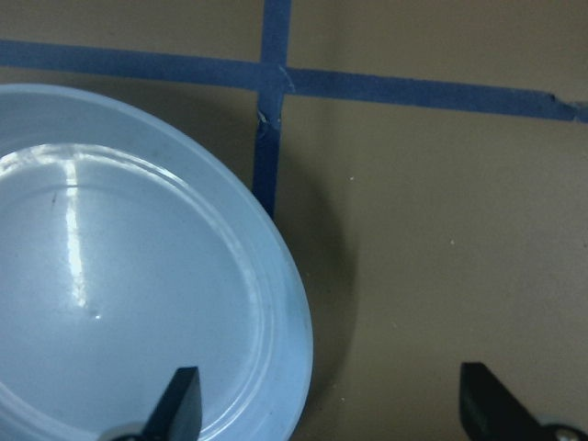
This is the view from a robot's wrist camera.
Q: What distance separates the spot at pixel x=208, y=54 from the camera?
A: I'd say 16.1cm.
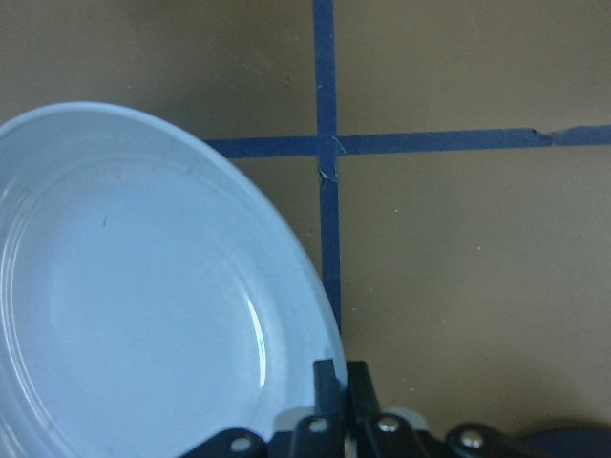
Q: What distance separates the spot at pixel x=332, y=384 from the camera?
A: I'd say 13.9cm.
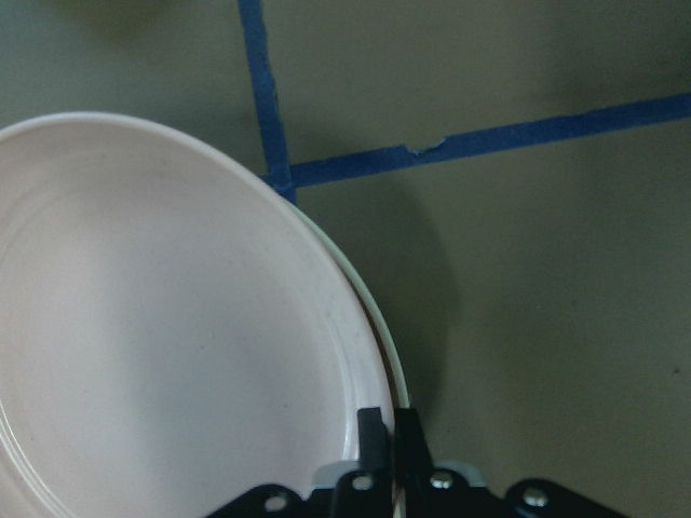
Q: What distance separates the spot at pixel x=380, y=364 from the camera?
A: I'd say 15.7cm.
